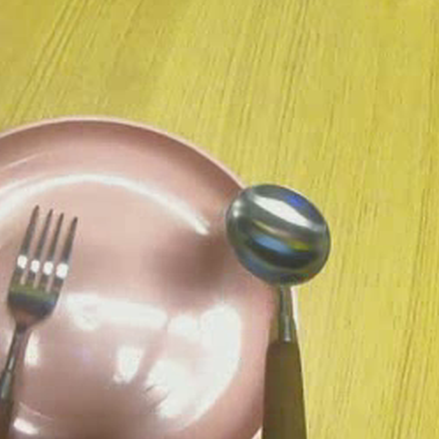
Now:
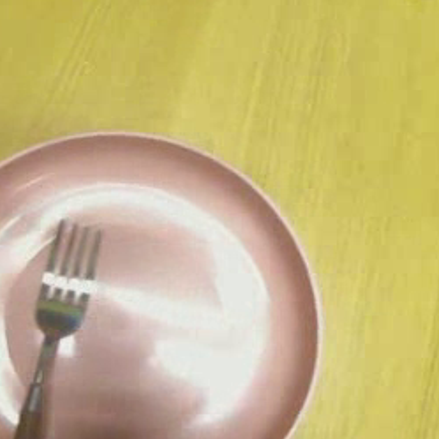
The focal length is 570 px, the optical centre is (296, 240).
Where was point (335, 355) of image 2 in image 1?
[310, 347]
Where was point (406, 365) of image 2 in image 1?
[379, 357]
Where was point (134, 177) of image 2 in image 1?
[110, 163]
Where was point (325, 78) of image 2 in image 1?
[298, 73]
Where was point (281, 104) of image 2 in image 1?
[254, 97]
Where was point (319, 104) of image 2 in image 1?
[293, 98]
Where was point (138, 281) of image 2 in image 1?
[111, 266]
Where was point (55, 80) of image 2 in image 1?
[32, 68]
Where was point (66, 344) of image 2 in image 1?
[37, 330]
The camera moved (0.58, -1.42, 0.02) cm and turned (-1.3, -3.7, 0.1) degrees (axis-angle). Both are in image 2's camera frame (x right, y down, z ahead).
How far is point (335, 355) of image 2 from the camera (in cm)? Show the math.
In image 1: (310, 347)
Lens distortion: too large to triangulate
Depth ≈ 32.7 cm
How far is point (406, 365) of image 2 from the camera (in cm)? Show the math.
In image 1: (379, 357)
Lens distortion: too large to triangulate
Depth ≈ 34.1 cm
